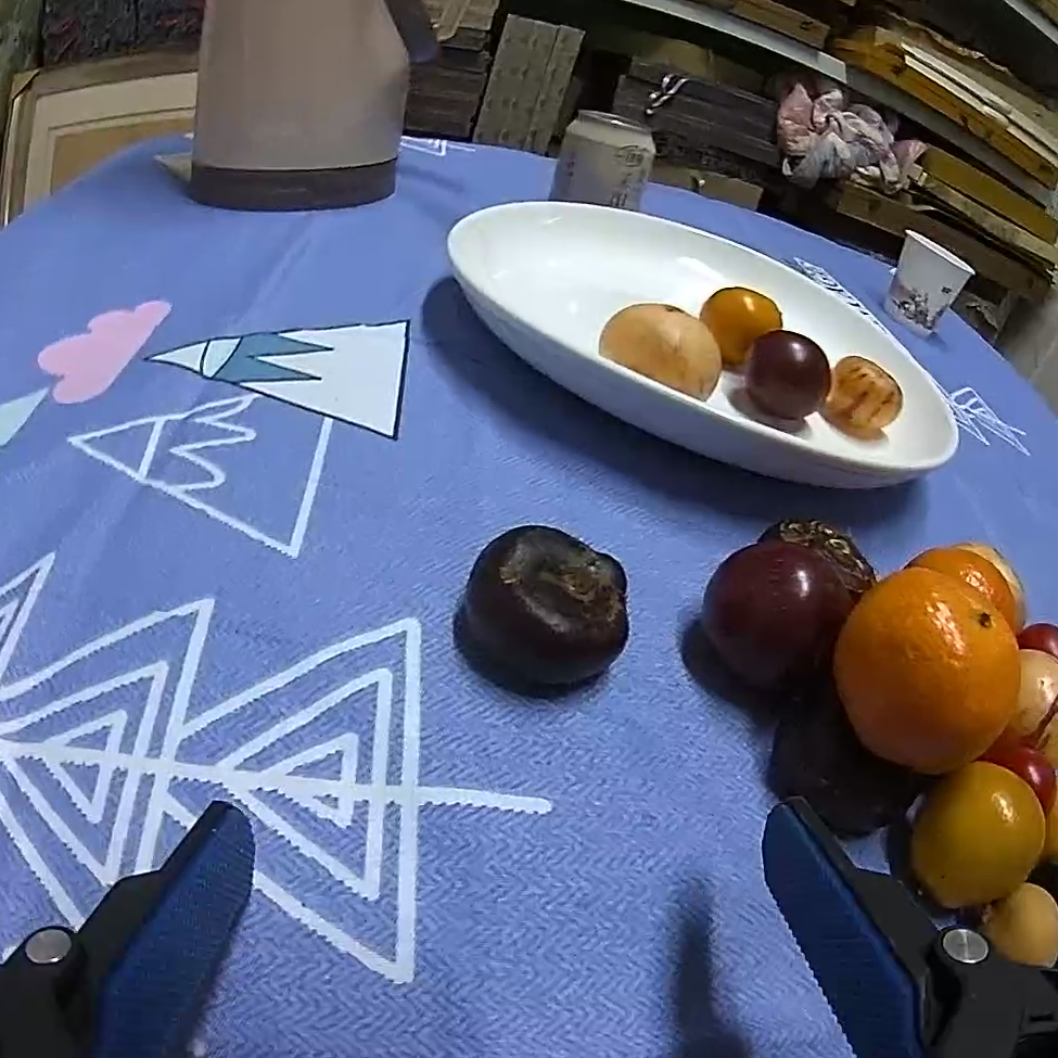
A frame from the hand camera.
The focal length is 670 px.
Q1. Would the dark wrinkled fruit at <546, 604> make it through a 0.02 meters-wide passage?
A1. Nope.

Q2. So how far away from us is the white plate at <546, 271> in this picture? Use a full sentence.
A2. The range from the camera to the white plate at <546, 271> is 314 millimeters.

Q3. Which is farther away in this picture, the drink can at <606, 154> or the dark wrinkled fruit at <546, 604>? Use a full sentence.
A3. Of the drink can at <606, 154> and the dark wrinkled fruit at <546, 604>, the one sitting further away is the drink can.

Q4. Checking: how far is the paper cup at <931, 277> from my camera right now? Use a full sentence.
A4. The paper cup at <931, 277> has a depth from the camera of 440 millimeters.

